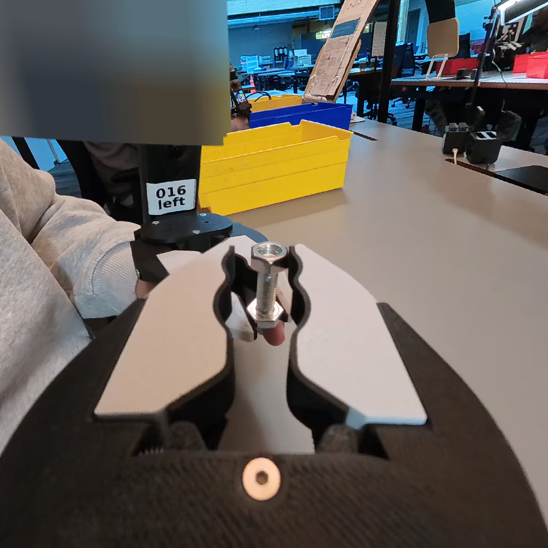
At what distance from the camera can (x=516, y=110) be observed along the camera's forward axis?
1.82 m

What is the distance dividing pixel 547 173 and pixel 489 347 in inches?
20.06

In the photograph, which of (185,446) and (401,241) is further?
(401,241)

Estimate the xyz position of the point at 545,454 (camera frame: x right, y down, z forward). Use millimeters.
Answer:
(170, 113, 204)

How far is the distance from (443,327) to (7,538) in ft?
1.05

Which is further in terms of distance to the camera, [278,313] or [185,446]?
[278,313]

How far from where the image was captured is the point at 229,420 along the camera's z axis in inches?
9.32

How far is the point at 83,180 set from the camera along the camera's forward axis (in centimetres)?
105.4

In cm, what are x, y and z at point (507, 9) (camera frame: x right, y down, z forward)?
(126.4, -143.8, 168.0)

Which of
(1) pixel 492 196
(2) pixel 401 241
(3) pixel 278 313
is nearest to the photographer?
(3) pixel 278 313

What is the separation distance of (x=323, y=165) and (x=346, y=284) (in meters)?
0.51

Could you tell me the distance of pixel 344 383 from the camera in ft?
0.24

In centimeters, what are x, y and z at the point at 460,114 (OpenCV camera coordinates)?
(144.7, -124.3, 241.8)

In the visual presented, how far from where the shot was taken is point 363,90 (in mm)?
4055

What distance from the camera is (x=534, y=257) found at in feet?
1.23

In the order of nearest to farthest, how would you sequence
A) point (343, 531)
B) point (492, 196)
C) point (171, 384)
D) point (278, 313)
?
point (343, 531), point (171, 384), point (278, 313), point (492, 196)

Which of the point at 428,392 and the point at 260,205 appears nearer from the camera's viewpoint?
the point at 428,392

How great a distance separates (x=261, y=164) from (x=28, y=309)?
393mm

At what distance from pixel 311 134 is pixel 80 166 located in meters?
0.82

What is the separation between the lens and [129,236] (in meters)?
0.31

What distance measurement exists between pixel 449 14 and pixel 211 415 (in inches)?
120.71

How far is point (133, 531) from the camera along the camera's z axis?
1.77 inches

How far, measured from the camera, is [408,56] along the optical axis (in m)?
4.69
